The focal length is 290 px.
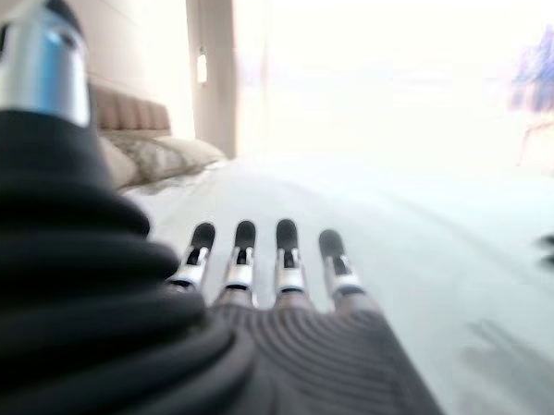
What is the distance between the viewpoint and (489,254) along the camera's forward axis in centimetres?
33.7

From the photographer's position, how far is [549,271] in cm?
31.7

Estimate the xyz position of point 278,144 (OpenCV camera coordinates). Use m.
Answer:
(0.018, -0.753, 3.355)

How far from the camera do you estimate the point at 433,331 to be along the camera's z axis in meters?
0.261

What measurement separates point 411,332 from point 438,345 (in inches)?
0.79

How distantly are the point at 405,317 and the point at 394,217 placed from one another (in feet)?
0.534

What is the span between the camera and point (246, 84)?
3233mm

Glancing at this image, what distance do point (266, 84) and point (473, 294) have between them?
327.0 centimetres

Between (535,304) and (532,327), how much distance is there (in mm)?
29

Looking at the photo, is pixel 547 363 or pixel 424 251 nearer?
pixel 547 363

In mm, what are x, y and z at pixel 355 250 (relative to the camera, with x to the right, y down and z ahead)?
(89, 48, 342)

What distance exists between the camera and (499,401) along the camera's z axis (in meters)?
0.226

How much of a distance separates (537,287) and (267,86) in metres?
3.260

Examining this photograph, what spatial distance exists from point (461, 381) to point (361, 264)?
0.118 meters

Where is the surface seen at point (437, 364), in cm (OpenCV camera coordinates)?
(12.1, 11.9, 24.3)

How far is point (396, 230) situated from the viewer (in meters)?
0.373

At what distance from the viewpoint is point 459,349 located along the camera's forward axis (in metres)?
0.250

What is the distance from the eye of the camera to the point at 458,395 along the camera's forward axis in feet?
0.755

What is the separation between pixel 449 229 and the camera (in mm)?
374
